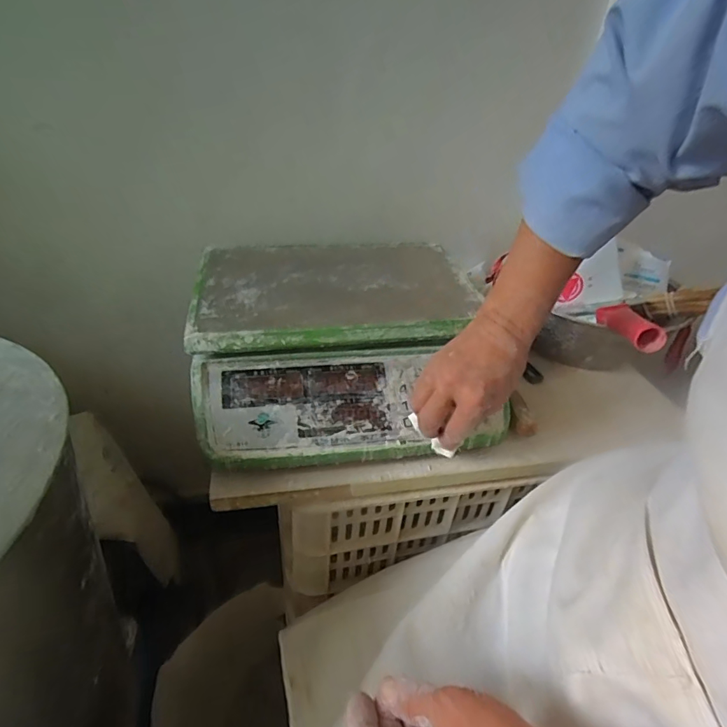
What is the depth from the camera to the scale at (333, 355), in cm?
51.7
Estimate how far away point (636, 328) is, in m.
0.47
